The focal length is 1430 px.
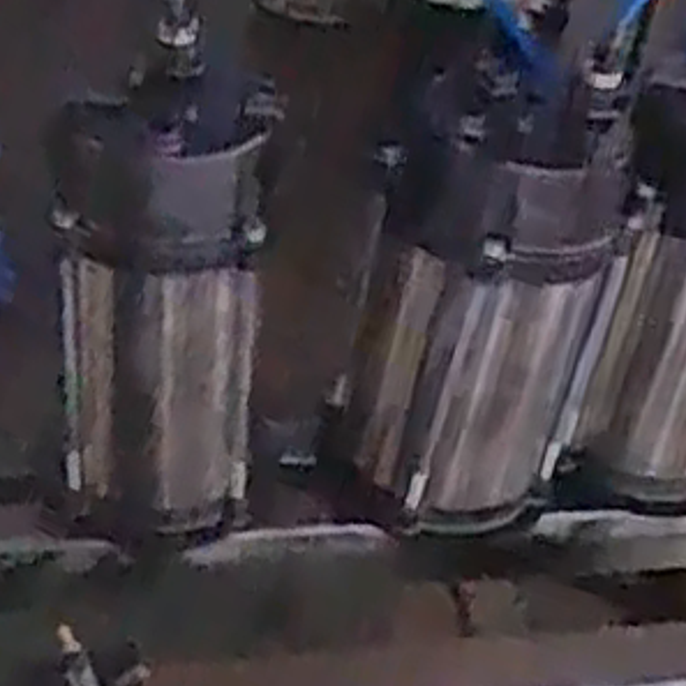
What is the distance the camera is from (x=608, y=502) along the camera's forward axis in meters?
0.865

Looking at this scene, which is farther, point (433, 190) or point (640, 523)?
point (640, 523)

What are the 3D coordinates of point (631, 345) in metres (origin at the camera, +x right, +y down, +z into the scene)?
(0.169, 0.001, 0.851)

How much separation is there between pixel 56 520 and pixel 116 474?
0.051 metres

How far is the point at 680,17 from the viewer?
2.846ft

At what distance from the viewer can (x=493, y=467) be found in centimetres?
80.6

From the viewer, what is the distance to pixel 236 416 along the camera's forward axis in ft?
2.542

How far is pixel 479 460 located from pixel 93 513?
221mm

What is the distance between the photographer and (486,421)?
771 millimetres

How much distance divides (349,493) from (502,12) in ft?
1.564

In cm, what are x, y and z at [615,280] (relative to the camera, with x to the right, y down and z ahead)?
(14.5, -3.3, 77.5)

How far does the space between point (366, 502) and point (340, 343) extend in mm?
95

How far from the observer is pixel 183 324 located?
0.727 m

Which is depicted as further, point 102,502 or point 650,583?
point 650,583

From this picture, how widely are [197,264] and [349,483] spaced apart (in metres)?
0.205

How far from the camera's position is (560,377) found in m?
0.806

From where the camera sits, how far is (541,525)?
87.1 centimetres

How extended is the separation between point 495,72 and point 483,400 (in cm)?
17.3

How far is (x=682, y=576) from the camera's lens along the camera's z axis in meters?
0.928

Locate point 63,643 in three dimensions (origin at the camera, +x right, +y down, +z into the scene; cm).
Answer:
(-13.7, 14.8, 69.2)
